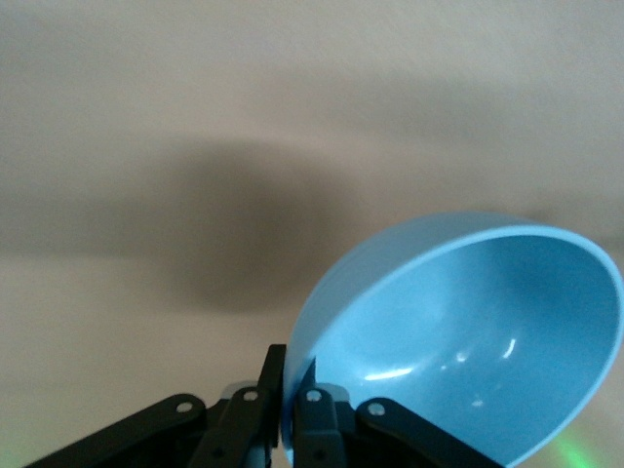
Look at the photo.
What's the camera's distance to the surface at (535, 164)? Give it in centimetres. Answer in JSON.
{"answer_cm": 28.4}

What's the camera's distance to the surface at (75, 264)? Give it in centimetres. Answer in JSON.
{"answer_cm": 26.1}

What's the camera's distance to the surface at (181, 218)? Give it in centimetres. Answer in JSON.
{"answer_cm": 25.8}

What's the camera's distance to the surface at (182, 99)? Give it in centimetres. Answer in JSON.
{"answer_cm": 22.2}

What's the camera's distance to the surface at (182, 24)? Give it in centimetres. Answer in JSON.
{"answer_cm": 20.4}

What's the camera's distance to the surface at (227, 70)? Give it in centimetres. Answer in JSON.
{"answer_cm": 21.9}

Give the depth of the surface at (516, 75) relative to the camera. Give it in centimetres. Answer in JSON.
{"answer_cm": 24.9}

